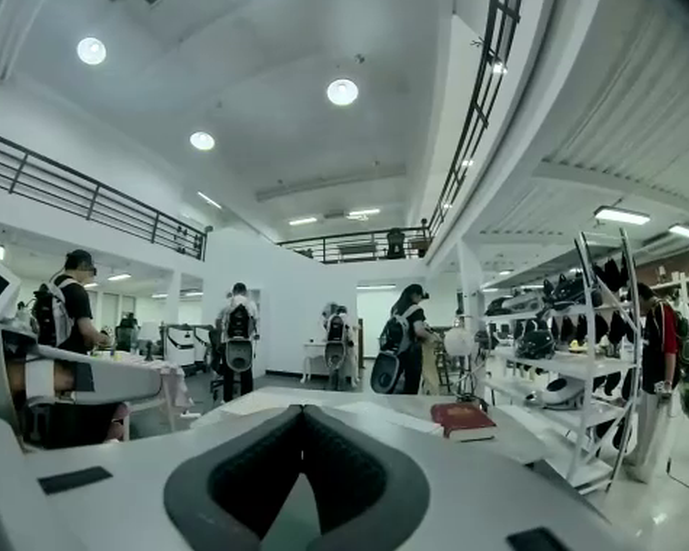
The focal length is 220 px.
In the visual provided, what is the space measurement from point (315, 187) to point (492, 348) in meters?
6.885

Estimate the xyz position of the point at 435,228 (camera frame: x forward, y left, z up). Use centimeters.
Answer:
(599.6, -254.0, 131.6)

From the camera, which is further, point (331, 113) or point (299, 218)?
point (299, 218)

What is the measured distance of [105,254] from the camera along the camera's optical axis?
100.19 inches

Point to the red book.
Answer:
(463, 419)

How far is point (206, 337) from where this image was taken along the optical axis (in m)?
4.081

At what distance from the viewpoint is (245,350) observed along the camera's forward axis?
7.250ft

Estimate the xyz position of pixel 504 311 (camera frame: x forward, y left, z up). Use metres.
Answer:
(2.353, -1.901, -0.372)

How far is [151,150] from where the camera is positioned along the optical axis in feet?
11.911

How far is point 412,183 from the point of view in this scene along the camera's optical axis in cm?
735.1

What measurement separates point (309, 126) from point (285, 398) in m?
6.022

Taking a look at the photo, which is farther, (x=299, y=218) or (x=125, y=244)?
(x=299, y=218)

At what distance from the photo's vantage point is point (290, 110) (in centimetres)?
442.3

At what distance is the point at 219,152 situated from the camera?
5146 millimetres

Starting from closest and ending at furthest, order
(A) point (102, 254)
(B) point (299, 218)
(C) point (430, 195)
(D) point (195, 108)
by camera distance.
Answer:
(A) point (102, 254) < (D) point (195, 108) < (C) point (430, 195) < (B) point (299, 218)

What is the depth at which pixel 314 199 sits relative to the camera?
819.9cm

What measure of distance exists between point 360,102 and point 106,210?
5.784 metres

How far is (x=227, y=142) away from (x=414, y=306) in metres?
6.013
